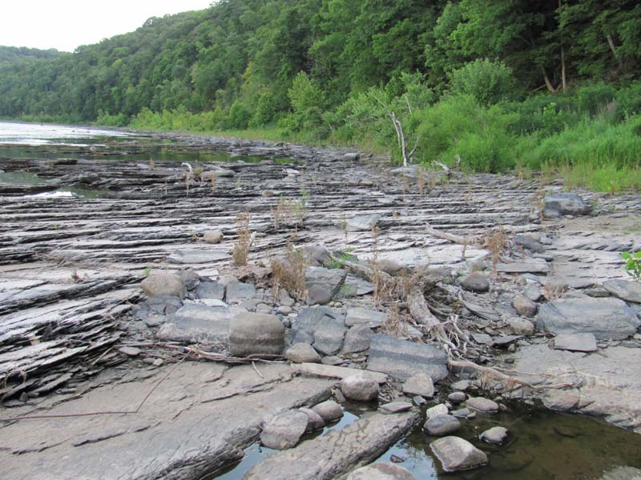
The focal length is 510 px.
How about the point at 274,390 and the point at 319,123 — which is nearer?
the point at 274,390

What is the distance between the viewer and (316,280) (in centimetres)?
549

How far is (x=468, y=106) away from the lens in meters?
19.1

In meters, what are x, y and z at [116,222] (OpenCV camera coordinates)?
(-3.51, -0.30, 8.83)

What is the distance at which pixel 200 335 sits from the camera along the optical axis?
4352 millimetres

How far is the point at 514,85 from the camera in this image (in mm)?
25172

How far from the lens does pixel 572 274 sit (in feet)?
20.4

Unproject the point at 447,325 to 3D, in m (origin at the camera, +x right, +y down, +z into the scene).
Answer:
(1.15, 0.78, 4.66)

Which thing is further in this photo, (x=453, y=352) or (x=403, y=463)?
(x=453, y=352)

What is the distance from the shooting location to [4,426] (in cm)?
316

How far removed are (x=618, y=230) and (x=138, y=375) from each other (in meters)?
7.59

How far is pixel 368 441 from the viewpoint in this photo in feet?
10.4

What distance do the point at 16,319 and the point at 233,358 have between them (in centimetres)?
189

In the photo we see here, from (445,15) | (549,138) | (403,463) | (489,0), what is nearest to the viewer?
(403,463)

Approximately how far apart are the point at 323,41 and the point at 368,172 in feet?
105

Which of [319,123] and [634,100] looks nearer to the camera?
[634,100]

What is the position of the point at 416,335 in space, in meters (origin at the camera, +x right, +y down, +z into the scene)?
(0.85, 0.85, 4.53)

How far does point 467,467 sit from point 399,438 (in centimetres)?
45

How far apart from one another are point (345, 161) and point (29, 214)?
50.2 ft

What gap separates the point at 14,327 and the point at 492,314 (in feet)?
14.0

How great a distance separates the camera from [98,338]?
4.17 meters

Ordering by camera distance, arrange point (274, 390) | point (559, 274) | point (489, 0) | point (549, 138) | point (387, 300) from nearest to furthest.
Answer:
1. point (274, 390)
2. point (387, 300)
3. point (559, 274)
4. point (549, 138)
5. point (489, 0)

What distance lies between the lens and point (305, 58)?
53562 mm
